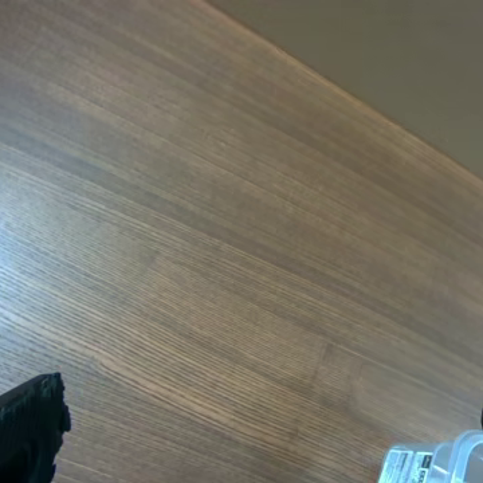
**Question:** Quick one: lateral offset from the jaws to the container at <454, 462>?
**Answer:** right: 11.4 centimeters

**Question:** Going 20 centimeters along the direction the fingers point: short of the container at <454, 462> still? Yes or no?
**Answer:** no

